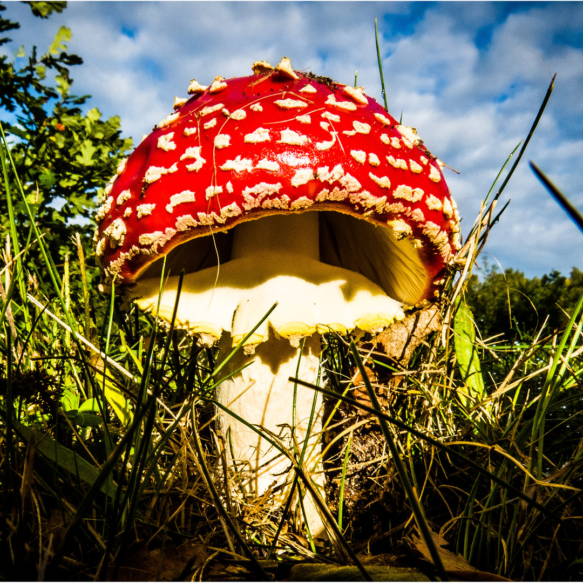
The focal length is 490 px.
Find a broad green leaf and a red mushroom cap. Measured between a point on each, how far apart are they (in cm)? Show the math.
Broad green leaf: pixel (68, 460), depth ≈ 12.6 cm
Red mushroom cap: pixel (275, 172), depth ≈ 12.8 cm
Difference in the image plane ≈ 9.2 cm
Depth difference = 12.8 - 12.6 = 0.2 cm
Straight-line distance = √(difference in the image plane² + depth difference²) = √(9.2² + 0.2²) = 9.2 cm
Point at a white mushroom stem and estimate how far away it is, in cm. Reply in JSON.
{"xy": [276, 353], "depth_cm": 16.2}
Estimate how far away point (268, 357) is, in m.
0.162
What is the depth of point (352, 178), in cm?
12.9
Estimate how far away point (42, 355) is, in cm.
20.9
